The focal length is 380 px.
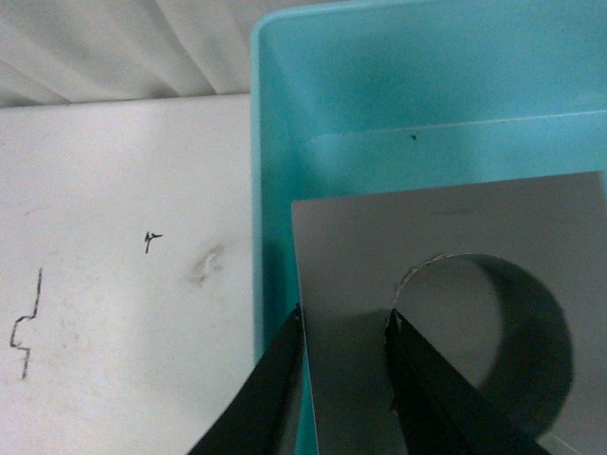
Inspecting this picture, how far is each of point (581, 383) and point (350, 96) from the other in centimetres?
17.7

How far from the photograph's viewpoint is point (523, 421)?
9.8cm

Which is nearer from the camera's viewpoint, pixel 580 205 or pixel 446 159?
pixel 580 205

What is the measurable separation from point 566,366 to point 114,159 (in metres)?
0.293

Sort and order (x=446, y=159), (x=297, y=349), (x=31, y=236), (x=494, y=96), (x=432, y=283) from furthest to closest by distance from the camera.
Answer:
1. (x=31, y=236)
2. (x=446, y=159)
3. (x=494, y=96)
4. (x=432, y=283)
5. (x=297, y=349)

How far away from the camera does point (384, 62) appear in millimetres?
195

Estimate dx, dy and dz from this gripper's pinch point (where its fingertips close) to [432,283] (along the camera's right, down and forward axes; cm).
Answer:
(2.7, -0.7, 0.4)

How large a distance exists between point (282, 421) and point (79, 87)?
11.53 inches

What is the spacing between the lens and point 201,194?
0.265 m

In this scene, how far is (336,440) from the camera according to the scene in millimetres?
92

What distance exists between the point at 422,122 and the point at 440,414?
0.218 m

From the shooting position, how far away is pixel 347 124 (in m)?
0.247

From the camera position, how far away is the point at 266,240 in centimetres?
14.6

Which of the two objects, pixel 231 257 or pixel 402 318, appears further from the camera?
pixel 231 257

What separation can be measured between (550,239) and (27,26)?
268 mm

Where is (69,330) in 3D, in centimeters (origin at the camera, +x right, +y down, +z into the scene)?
(-15.5, 6.4, 24.9)

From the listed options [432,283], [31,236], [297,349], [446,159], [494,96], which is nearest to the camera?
[297,349]

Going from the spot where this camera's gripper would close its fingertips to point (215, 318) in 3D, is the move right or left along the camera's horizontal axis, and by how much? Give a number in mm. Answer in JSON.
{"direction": "left", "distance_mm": 64}

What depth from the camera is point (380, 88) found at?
0.215 m

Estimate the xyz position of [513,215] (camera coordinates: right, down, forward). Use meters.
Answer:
(0.055, -0.005, 0.098)

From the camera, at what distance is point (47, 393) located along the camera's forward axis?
238 millimetres

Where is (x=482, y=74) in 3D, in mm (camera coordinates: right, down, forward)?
(99, -88, 208)

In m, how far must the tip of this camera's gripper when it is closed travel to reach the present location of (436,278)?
0.030

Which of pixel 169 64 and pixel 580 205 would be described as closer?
pixel 580 205

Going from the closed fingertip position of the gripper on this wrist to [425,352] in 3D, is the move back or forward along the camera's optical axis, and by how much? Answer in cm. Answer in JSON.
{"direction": "back", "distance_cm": 2.0}

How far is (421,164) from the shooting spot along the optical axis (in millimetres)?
248

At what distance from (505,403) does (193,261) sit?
19.9cm
